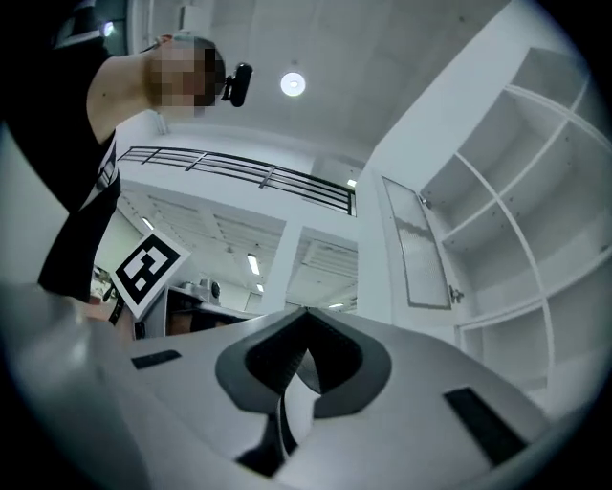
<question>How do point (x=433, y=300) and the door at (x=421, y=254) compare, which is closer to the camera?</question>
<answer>I'd say point (x=433, y=300).</answer>
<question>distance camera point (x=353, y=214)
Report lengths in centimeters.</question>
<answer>It's roughly 245.4 cm from the lens.</answer>
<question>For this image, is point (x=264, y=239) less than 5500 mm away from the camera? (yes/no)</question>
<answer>yes</answer>
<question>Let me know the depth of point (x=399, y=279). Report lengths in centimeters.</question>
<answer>32.1 cm, roughly.</answer>
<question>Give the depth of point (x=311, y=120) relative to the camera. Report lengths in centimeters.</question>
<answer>Depth: 328.5 cm.</answer>
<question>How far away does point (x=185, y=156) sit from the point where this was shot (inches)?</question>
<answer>Somewhere near 87.8 in.</answer>
